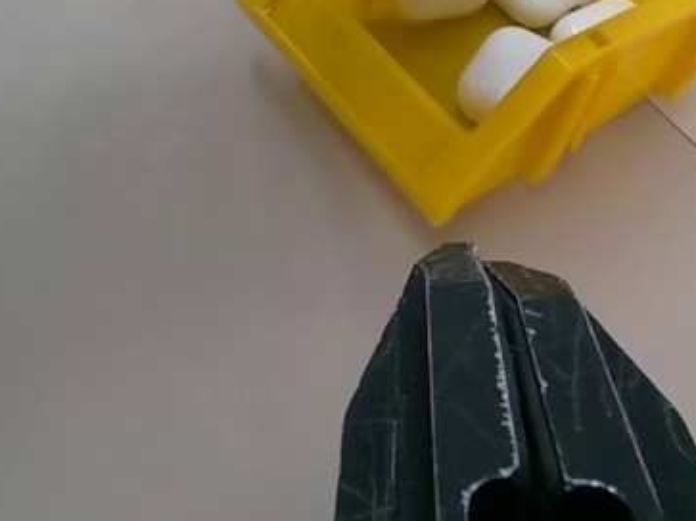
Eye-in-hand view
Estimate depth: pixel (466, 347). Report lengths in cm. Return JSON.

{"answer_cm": 6.8}

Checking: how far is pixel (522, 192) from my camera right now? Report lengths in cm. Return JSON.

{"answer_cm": 27.6}

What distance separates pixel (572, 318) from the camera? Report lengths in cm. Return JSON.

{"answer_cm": 7.2}

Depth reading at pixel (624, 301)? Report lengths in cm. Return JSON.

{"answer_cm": 25.5}

